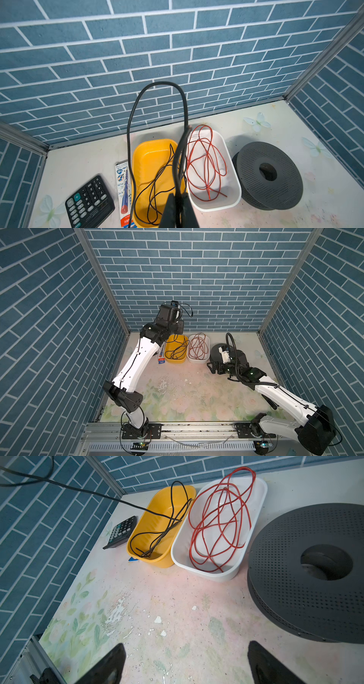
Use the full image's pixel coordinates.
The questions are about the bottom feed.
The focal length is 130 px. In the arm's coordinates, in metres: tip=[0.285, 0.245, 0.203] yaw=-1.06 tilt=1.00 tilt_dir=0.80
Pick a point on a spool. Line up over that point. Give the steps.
Spool: pixel (295, 598)
Going straight down, the gripper lands at: (223, 646)
Error right in the picture ≈ 0.117 m
Error up in the picture ≈ 0.056 m
Picture right, in the arm's axes = (cos(yaw), sin(yaw)) = (cos(-1.06), sin(-1.06)) = (0.489, -0.872)
Picture up, in the arm's axes = (-sin(yaw), cos(yaw)) = (0.872, 0.489)
Move = error right · picture right + error up · picture up = 0.117 · (0.489, -0.872) + 0.056 · (0.872, 0.489) = (0.106, -0.075) m
Target = tip + move = (0.285, 0.245) + (0.106, -0.075) = (0.391, 0.170) m
Length of the move = √(0.106² + (-0.075)²) = 0.130 m
Lined up to begin with (within 0.02 m)? 0.130 ≥ 0.02, so no
